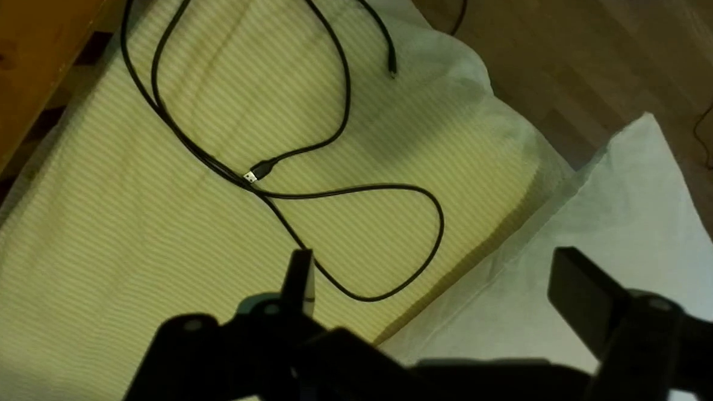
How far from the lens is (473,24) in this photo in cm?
121.4

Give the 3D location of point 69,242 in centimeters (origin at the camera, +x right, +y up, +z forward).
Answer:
(-31.3, -4.6, 47.8)

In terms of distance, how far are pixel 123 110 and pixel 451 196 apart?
367mm

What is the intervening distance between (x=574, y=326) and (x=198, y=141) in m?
0.408

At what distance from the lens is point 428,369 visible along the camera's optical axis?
0.094 m

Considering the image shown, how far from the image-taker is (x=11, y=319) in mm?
498

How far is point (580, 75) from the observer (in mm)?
1294

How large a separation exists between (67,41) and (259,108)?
0.174 m

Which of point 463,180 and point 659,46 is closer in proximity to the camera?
point 463,180

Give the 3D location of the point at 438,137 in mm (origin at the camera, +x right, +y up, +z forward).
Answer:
(92, 71, 499)

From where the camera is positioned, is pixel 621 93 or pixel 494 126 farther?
pixel 621 93

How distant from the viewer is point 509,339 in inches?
19.74

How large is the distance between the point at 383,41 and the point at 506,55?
912 millimetres

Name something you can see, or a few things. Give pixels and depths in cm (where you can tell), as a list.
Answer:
- yellow cover [146,231]: 48.8 cm
- black cable [253,188]
- wooden floor [621,67]: 130.0 cm

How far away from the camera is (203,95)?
44.6 centimetres

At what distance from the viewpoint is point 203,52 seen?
1.426 feet

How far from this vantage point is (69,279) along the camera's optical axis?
492 mm

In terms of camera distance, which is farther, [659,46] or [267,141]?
[659,46]
